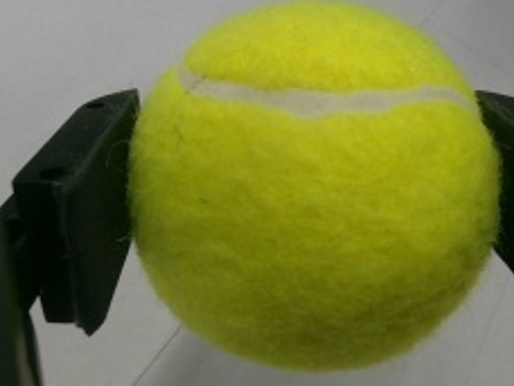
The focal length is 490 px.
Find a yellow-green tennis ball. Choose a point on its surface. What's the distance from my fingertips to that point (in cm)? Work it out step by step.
Where the fingertips would meet: pixel (294, 146), depth ≈ 10.8 cm
Yellow-green tennis ball: pixel (314, 159), depth ≈ 5.9 cm
Forward = object depth - fingertip depth = 5.9 - 10.8 = -4.9 cm
Right of the fingertips ≈ 0.0 cm
Down from the fingertips ≈ 0.4 cm
Straight-line distance = √(forward² + right² + down²) = √((-4.9)² + 0.0² + 0.4²) = 4.9 cm
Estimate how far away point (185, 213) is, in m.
0.064
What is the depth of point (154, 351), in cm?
15.7
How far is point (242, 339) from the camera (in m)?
0.069
